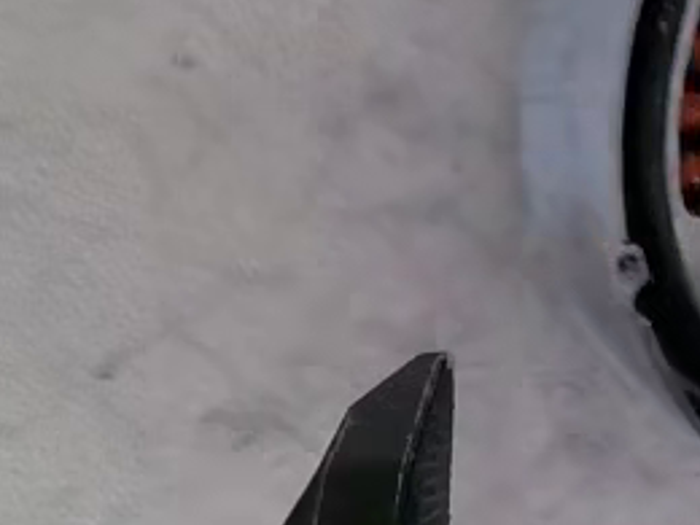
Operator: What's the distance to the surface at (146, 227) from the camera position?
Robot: 12.3 centimetres
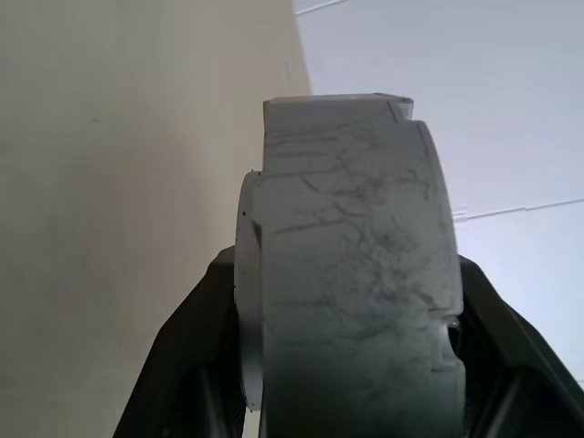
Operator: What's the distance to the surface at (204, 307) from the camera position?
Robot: 6.7 centimetres
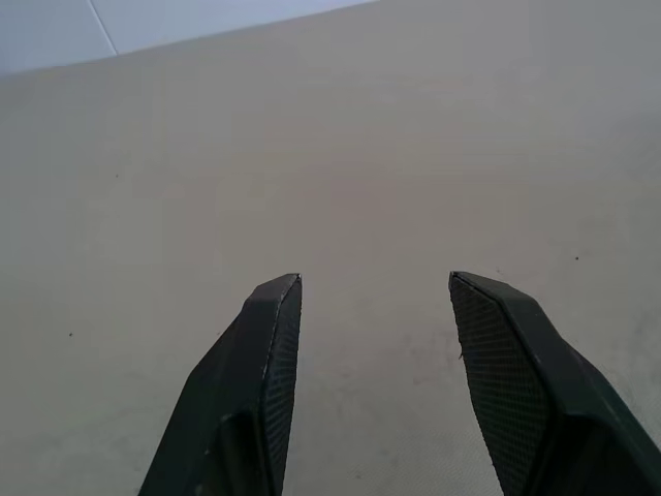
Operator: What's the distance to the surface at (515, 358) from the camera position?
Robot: 6.8 centimetres
